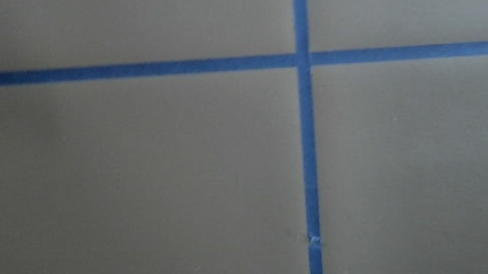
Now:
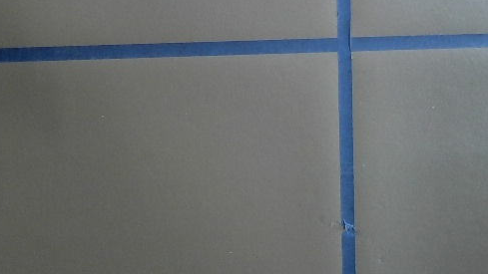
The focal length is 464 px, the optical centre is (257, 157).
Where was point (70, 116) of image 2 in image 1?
[34, 140]
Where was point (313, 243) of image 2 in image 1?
[280, 257]
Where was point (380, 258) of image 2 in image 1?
[347, 269]
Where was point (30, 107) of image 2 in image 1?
out of view
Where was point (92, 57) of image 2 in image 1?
[52, 81]
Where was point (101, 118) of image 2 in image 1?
[64, 140]
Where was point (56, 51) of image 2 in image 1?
[17, 76]
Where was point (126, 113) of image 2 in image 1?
[89, 135]
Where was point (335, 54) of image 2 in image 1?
[295, 69]
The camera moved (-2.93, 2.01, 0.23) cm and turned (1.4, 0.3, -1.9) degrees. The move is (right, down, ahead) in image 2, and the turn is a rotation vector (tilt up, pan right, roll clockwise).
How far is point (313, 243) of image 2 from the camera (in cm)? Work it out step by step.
In image 1: (280, 257)
Lens distortion: small
With the camera's turn undone = (280, 257) rotated by (-1.4, -0.3, 1.9) degrees = (274, 270)
Disparity in x = 274 - 313 = -39 px
Pixels from centre = 274 - 257 = 17 px
Depth = (focal length × move right - pixels from centre × move ahead) / disparity = (464 × (-2.93) - 17 × 0.23) / (-39) = (-1359.52 - 3.91) / (-39) = -1363.43 / (-39) = 35.0 cm
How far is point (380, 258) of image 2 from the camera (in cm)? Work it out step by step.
In image 1: (347, 269)
Lens distortion: small
With the camera's turn undone = (347, 269) rotated by (-1.4, -0.3, 1.9) degrees = (341, 284)
Disparity in x = 341 - 380 = -39 px
Pixels from centre = 341 - 257 = 84 px
Depth = (focal length × move right - pixels from centre × move ahead) / disparity = (464 × (-2.93) - 84 × 0.23) / (-39) = (-1359.52 - 19.32) / (-39) = -1378.84 / (-39) = 35.4 cm
